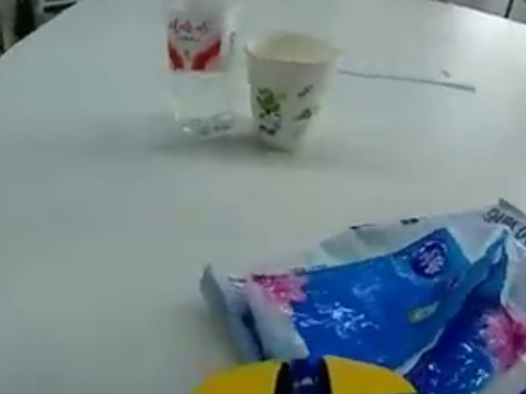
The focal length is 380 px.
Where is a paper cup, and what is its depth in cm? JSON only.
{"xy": [287, 65], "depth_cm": 25.0}
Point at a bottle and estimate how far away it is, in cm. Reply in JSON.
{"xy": [202, 6], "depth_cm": 23.4}
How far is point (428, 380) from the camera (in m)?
0.13
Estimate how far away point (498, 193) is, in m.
0.30
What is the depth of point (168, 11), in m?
0.24
